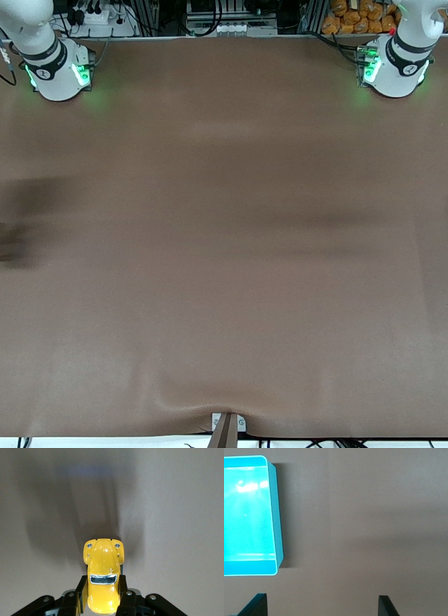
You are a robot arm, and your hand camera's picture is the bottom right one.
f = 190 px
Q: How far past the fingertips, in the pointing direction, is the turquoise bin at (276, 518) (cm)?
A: 40.3 centimetres.
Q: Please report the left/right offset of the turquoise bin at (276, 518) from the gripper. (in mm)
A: It comes to 163 millimetres left.
